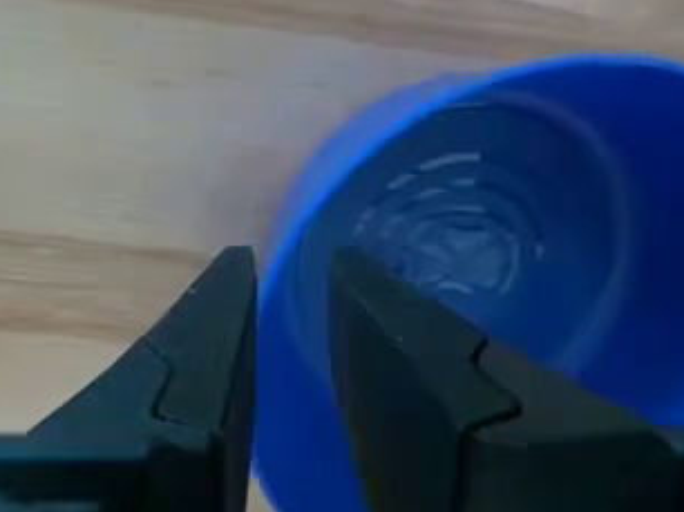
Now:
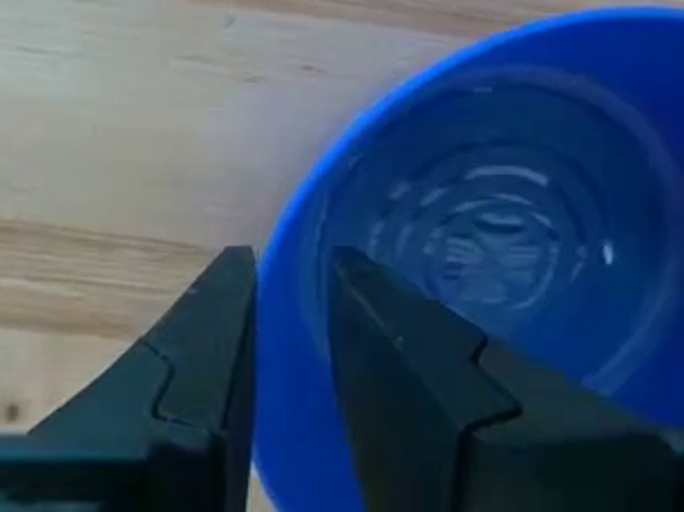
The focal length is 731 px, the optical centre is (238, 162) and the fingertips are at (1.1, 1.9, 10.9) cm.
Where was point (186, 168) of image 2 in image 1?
[102, 169]
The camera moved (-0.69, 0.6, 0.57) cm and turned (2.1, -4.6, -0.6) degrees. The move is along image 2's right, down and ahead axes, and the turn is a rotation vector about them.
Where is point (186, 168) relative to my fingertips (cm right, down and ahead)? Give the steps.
In image 1: (102, 169)
Lens distortion: small
Without the rotation = (102, 169) rotated by (-2.1, 4.6, 0.6) degrees = (162, 194)
Shift in y = 194 - 168 = 26 px
Pixels from centre = 194 - 162 = 32 px
Depth = (focal length · move down - pixels from centre · move ahead) / shift = (731 · 0.6 - 32 · 0.57) / 26 = (438.6 - 18.24) / 26 = 420.36 / 26 = 16.2 cm
Right of the camera = (x - centre x) · depth / focal length = (186 - 238) · 16.2 / 731 = -1.2 cm
Down from the camera = (y - centre y) · depth / focal length = (168 - 162) · 16.2 / 731 = 0.1 cm
From the fingertips = (right, down, depth) - fingertips = (-1.2, 0.1, 16.2) - (1.1, 1.9, 10.9) = (-2.3, -1.8, 5.3) cm
If I closed now, would that point be between the fingertips? no
